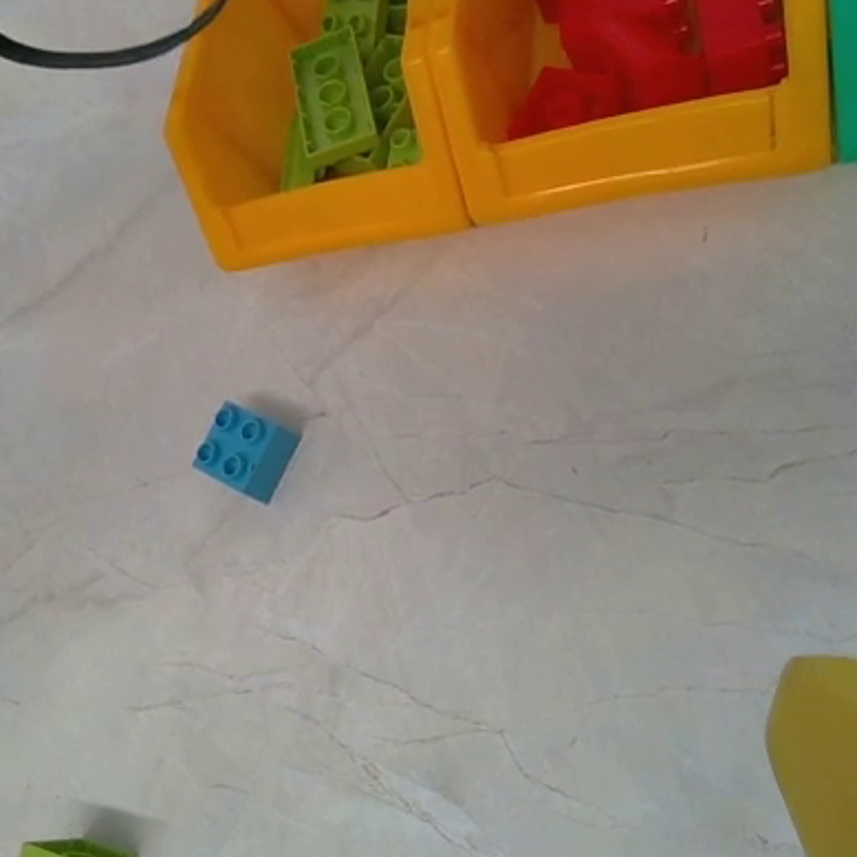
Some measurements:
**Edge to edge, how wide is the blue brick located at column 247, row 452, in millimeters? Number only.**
34

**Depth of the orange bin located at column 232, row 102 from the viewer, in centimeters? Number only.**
39.1

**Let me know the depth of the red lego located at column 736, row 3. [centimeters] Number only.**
29.8

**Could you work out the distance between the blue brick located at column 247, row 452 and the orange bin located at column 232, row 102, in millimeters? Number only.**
160

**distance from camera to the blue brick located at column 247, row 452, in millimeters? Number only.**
353

